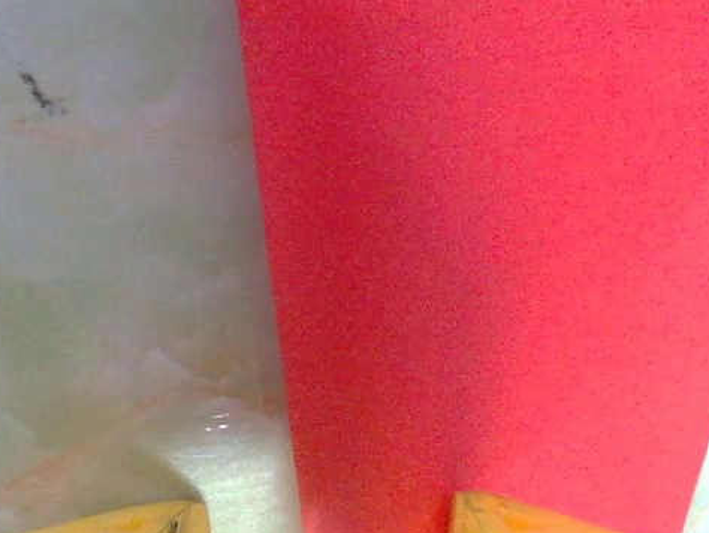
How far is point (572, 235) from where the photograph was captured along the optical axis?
0.309ft

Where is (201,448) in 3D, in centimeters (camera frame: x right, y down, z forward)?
(-2.2, 2.7, 8.3)

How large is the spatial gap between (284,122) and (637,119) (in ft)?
0.176

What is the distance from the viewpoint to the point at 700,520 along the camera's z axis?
0.141 metres

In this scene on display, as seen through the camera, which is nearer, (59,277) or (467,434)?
(59,277)

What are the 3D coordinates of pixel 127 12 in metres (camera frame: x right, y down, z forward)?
(-0.024, -0.027, 0.061)

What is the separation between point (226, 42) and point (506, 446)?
80mm

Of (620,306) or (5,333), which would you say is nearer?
(5,333)

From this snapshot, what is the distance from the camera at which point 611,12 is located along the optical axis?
82mm

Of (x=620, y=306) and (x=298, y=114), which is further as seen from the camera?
(x=620, y=306)

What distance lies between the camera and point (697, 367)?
11.9 cm

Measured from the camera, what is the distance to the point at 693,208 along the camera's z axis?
102 millimetres

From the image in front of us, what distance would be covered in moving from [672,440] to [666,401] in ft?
0.038

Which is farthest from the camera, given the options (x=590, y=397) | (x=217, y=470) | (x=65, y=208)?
(x=590, y=397)

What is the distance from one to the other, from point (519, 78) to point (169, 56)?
0.045 m

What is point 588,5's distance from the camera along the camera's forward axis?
80 millimetres

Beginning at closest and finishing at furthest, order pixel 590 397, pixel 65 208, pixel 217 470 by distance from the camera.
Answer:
pixel 65 208
pixel 217 470
pixel 590 397

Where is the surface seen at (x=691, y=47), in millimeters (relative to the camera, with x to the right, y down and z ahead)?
(48, -31, 89)

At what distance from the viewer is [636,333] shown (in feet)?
0.354

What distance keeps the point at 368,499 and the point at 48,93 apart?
7.5 cm

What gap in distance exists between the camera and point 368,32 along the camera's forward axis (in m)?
0.071

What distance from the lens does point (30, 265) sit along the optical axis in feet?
0.216
